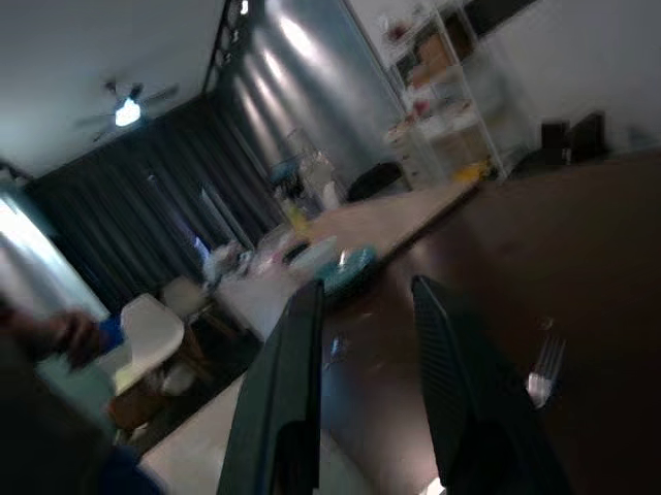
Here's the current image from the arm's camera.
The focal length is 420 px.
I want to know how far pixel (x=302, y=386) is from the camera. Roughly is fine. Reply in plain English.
Pixel (x=302, y=386) lies at roughly 0.07 meters from the camera.
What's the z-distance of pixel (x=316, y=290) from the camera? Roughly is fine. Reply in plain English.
The image puts pixel (x=316, y=290) at a depth of 0.10 meters.
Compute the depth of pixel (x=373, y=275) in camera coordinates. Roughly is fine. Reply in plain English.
The camera is separated from pixel (x=373, y=275) by 0.91 meters.
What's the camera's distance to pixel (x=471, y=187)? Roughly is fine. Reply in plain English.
The distance from the camera to pixel (x=471, y=187) is 0.99 meters.
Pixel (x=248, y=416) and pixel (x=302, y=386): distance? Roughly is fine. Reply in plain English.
Pixel (x=248, y=416) and pixel (x=302, y=386) sit about 0.01 meters from each other.
